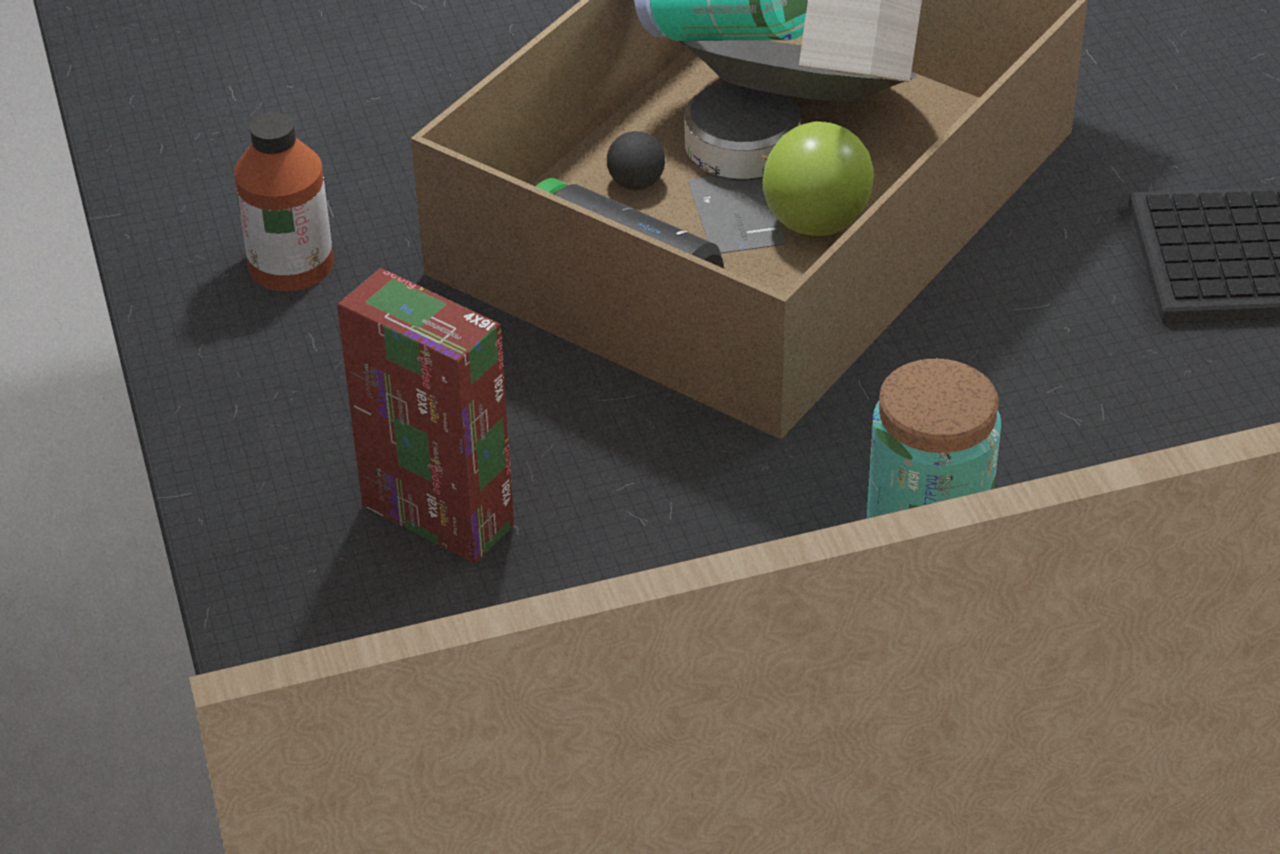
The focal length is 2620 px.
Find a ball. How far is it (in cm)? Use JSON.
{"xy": [635, 160], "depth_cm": 187.9}
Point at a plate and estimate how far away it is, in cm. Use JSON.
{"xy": [783, 76], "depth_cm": 185.3}
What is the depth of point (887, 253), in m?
1.749
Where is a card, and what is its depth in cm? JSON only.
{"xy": [735, 213], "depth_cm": 188.7}
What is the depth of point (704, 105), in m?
1.923
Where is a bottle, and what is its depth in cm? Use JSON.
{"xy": [283, 207], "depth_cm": 178.6}
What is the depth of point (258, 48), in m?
2.049
